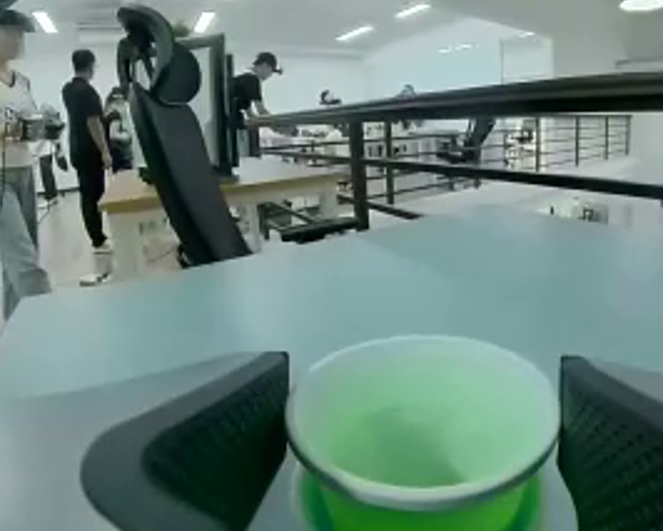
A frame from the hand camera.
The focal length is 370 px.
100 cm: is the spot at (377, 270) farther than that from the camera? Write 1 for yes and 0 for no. 0
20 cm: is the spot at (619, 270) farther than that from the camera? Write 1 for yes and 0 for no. 1
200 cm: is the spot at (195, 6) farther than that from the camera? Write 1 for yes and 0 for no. 1
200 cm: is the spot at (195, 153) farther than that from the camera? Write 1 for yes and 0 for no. 0
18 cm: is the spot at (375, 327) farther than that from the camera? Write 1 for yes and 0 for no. 1
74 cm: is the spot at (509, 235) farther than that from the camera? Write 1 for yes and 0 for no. 0
